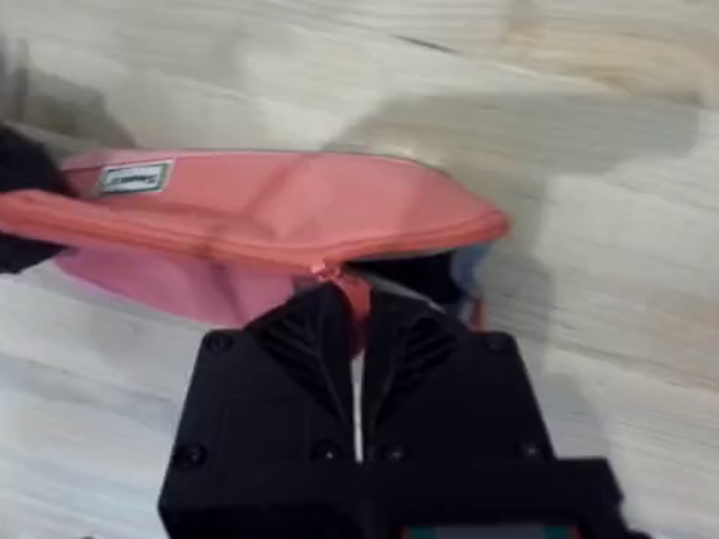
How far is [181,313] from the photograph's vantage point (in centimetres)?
27.0

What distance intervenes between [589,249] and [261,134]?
0.184 meters

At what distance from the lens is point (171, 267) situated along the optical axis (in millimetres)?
254

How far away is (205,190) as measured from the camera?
24.3 centimetres

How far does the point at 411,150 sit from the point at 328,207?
0.279 ft

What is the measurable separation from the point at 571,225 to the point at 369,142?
11.4 centimetres

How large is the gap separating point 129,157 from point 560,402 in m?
0.262

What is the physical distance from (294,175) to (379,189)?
3.9cm

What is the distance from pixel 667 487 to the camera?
1.010ft

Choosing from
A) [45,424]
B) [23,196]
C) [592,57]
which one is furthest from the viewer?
[45,424]

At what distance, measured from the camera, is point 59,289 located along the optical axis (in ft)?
1.054

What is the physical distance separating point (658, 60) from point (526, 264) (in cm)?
11.8

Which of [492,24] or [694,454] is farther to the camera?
[694,454]

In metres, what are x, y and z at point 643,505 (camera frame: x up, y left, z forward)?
(-0.133, -0.160, 0.311)

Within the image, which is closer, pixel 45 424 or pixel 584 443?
pixel 584 443

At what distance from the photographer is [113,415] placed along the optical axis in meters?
0.333

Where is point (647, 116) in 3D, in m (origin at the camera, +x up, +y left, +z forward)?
(0.077, -0.143, 0.273)

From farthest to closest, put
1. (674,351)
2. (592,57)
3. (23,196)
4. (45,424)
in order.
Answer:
1. (45,424)
2. (674,351)
3. (592,57)
4. (23,196)

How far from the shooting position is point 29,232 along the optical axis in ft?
0.727

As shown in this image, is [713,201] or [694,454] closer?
[713,201]

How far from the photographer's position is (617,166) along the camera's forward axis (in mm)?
279

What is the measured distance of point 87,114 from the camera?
301 millimetres

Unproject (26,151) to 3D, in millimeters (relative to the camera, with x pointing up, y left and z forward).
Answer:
(49, 139, 227)
